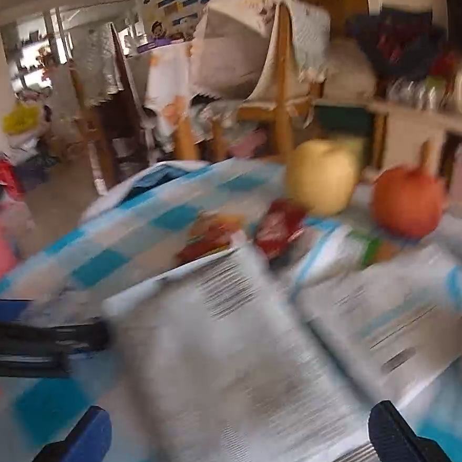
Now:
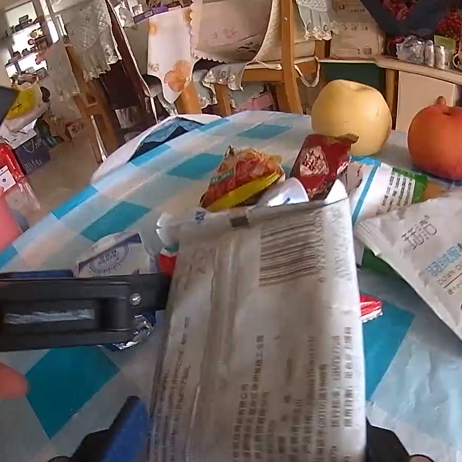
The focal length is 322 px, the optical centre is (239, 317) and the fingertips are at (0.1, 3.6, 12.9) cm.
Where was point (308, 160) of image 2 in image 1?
[269, 225]
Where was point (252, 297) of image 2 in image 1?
[191, 352]
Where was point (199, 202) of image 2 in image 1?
[172, 260]
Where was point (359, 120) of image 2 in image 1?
[323, 182]
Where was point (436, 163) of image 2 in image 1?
[395, 224]
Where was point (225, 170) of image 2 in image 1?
[194, 235]
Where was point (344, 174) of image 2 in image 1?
[298, 240]
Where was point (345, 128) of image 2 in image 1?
[310, 190]
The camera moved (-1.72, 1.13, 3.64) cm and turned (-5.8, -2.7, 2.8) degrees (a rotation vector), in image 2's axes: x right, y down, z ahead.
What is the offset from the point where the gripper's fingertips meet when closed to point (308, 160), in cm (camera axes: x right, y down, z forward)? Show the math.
Same point in image 1: (269, 225)
Lens distortion: too large to triangulate
Depth by eye ≈ 20.7 cm
Right of the camera ≈ 4.9 cm
Down from the camera ≈ -11.2 cm
Offset = (right, down, depth) - fingertips = (4.9, -11.2, 20.7) - (0.1, 3.6, 12.9) = (4.8, -14.8, 7.8) cm
Is that point where the fingertips would close? no
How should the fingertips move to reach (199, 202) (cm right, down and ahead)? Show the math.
Same point in image 1: (172, 260)
Lens distortion: too large to triangulate
Depth by eye ≈ 25.7 cm
Right of the camera ≈ -3.4 cm
Down from the camera ≈ -9.7 cm
Offset = (right, down, depth) - fingertips = (-3.4, -9.7, 25.7) - (0.1, 3.6, 12.9) = (-3.5, -13.3, 12.8) cm
Is that point where the fingertips would close? no
